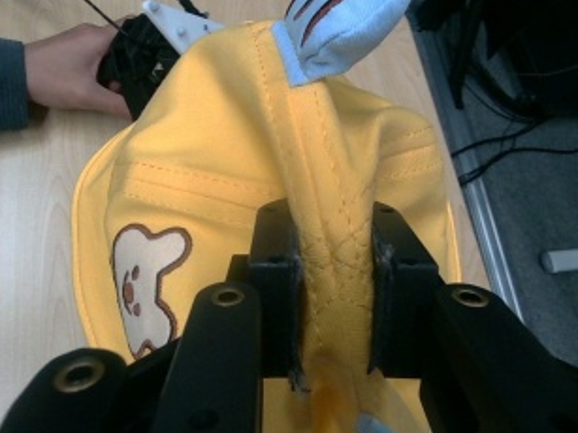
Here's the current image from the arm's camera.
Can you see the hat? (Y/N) Y
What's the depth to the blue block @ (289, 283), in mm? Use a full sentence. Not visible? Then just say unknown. unknown
